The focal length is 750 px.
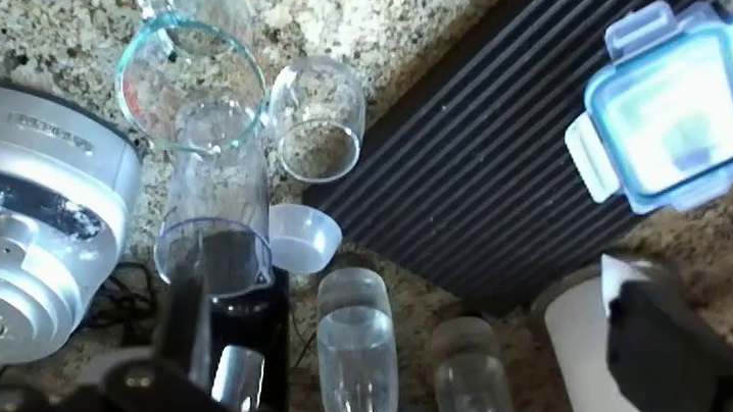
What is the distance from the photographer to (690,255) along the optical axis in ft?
3.11

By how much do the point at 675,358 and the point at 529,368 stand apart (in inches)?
37.65

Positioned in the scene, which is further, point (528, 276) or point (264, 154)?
point (528, 276)

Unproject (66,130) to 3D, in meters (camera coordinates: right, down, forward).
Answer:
(-0.274, -0.070, 0.663)

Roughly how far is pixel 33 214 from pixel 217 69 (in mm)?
216

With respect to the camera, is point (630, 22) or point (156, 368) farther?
point (630, 22)

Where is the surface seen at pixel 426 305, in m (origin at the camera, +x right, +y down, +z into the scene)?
(0.074, 0.127, 0.961)

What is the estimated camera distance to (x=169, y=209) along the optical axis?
62.9cm

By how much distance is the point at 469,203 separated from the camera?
0.81 meters

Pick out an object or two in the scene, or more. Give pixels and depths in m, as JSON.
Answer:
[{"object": "food processor", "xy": [14, 225], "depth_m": 0.625}]

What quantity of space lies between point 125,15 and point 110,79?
0.07 metres

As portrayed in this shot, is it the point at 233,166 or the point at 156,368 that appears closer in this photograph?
the point at 156,368

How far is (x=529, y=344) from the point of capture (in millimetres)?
1019

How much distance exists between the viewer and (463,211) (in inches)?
32.42

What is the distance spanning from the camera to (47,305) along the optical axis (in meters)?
0.67

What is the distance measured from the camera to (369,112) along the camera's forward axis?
2.470 feet

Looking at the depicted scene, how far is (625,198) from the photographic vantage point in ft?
2.73

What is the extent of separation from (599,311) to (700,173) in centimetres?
19.7
